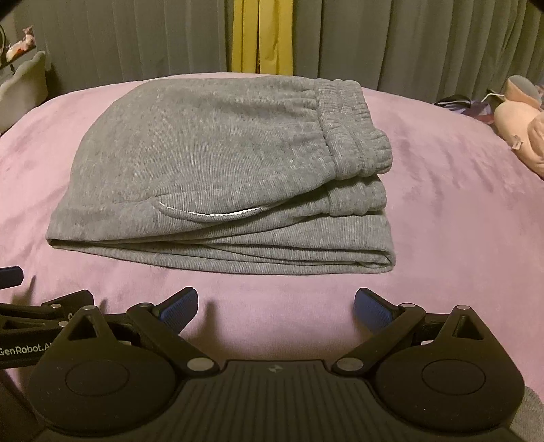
The camera sees the yellow strip @ (261, 34) at a depth of 79.7 centimeters.
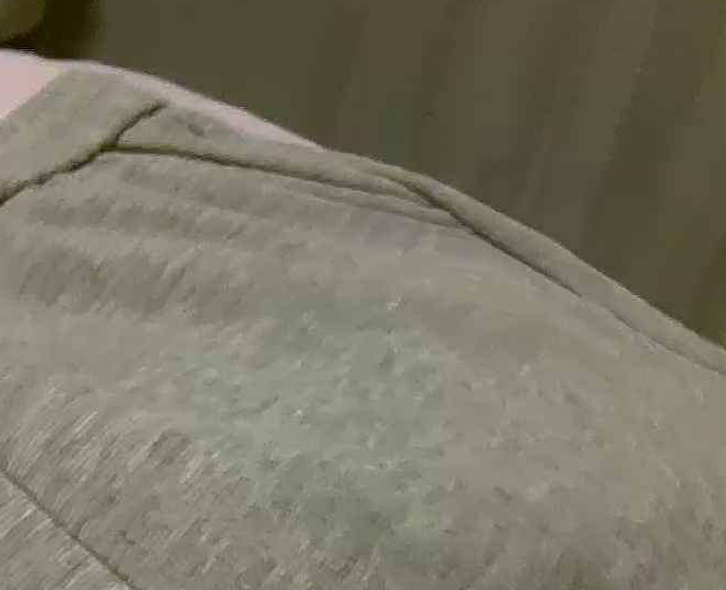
The camera sees the spot at (187, 329) at a depth of 18.5 centimeters.
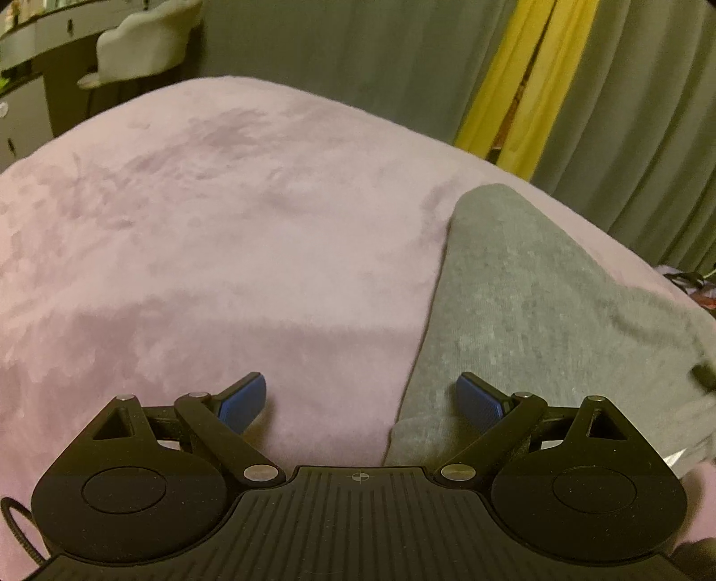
The camera sees the pink blanket @ (223, 246) at a depth of 25.6 centimeters.
